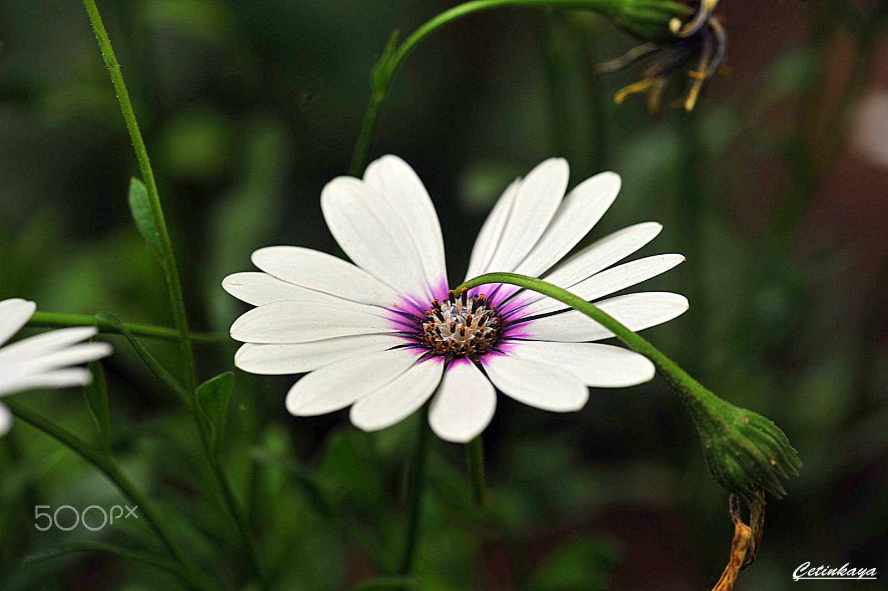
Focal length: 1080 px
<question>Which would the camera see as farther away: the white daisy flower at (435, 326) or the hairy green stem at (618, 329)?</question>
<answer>the white daisy flower</answer>
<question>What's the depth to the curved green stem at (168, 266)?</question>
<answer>14.9 cm</answer>
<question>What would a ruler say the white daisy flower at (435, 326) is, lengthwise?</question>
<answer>6.4 cm</answer>
